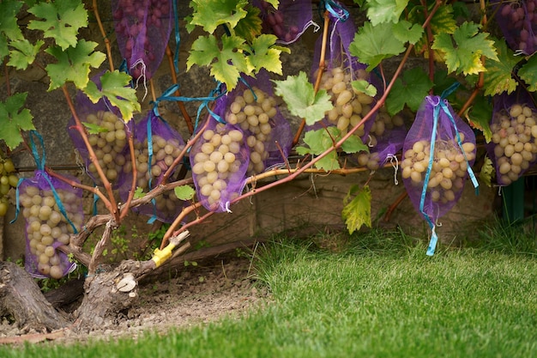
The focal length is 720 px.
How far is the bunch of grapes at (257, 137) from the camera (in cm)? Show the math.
Endpoints: (235, 95), (264, 167)
Physical span ≈ 29.2 cm
Apparent span = √((264 − 235)² + (167 − 95)²) = 78 px
Distance = focal length × physical span / apparent span = 720 × 29.2 / 78 = 269.5 cm
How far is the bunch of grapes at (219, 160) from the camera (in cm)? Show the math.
Endpoints: (226, 124), (209, 210)
Physical span ≈ 32.4 cm
Apparent span = √((226 − 209)² + (210 − 124)²) = 88 px
Distance = focal length × physical span / apparent span = 720 × 32.4 / 88 = 265.1 cm
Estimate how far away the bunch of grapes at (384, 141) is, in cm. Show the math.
Endpoints: (400, 112), (374, 170)
Physical span ≈ 24.6 cm
Apparent span = √((400 − 374)² + (170 − 112)²) = 64 px
Distance = focal length × physical span / apparent span = 720 × 24.6 / 64 = 276.8 cm
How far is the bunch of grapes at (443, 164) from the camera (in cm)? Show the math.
Endpoints: (400, 162), (473, 162)
Physical span ≈ 26.7 cm
Apparent span = 473 − 400 = 73 px
Distance = focal length × physical span / apparent span = 720 × 26.7 / 73 = 263.3 cm
